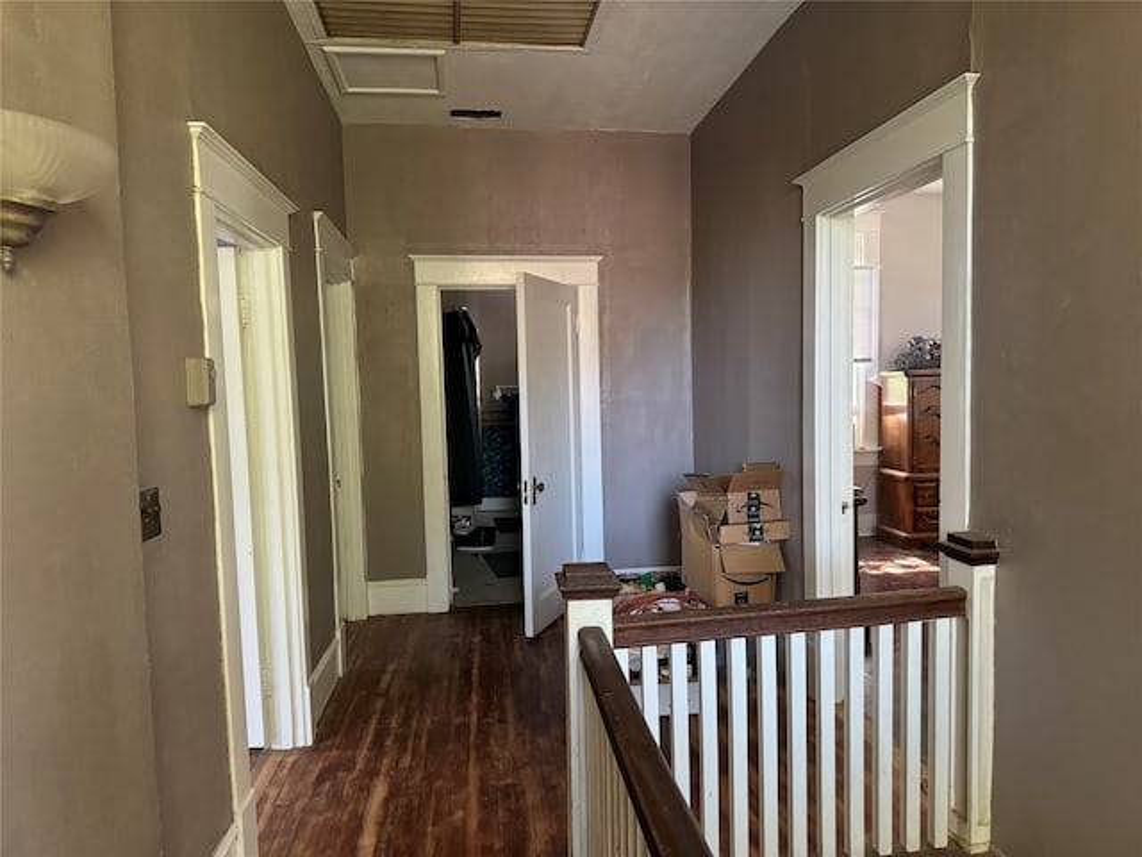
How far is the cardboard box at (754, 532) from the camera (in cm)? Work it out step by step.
Edge pixels: (718, 537), (790, 530)
Real span ~ 31.3 cm
Apparent span = sqrt((790 - 718)**2 + (537 - 530)**2) = 72 px
Focal length ~ 710 px
Distance from the camera = focal length * real span / apparent span = 710 * 31.3 / 72 = 308.7 cm
